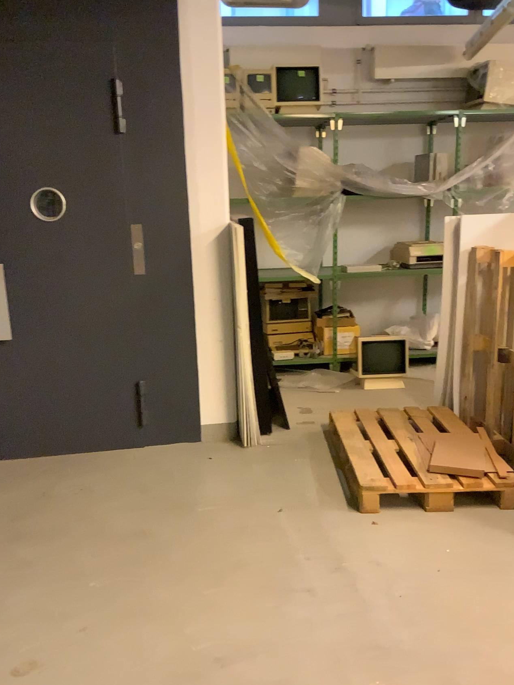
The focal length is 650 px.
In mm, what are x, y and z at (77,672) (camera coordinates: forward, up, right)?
(2168, -1111, -604)

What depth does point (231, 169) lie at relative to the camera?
3938mm

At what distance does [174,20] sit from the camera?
3651mm

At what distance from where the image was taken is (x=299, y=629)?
2.34m

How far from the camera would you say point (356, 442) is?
12.2 ft

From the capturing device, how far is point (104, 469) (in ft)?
12.6

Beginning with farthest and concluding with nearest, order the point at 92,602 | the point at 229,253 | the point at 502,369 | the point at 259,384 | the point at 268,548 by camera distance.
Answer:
1. the point at 259,384
2. the point at 229,253
3. the point at 502,369
4. the point at 268,548
5. the point at 92,602

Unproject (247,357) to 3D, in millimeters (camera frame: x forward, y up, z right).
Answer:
(4125, -94, -62)

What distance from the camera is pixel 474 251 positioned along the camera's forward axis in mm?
3834

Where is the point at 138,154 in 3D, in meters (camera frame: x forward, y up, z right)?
(3.79, 1.11, -0.70)

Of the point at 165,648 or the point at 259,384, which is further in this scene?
the point at 259,384

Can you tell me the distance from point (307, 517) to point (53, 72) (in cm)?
279

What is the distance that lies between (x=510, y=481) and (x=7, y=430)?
2.94 m

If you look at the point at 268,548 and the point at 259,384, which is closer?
the point at 268,548

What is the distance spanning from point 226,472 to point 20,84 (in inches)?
97.8

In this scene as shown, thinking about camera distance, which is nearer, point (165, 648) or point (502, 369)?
point (165, 648)

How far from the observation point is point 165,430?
4182 mm

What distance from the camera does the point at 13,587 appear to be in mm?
2661

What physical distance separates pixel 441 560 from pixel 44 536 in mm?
1831

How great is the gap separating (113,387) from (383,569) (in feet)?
6.88

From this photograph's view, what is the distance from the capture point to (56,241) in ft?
12.6

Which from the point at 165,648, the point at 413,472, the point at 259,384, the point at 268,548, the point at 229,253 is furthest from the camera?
the point at 259,384

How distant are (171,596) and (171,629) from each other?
21 centimetres
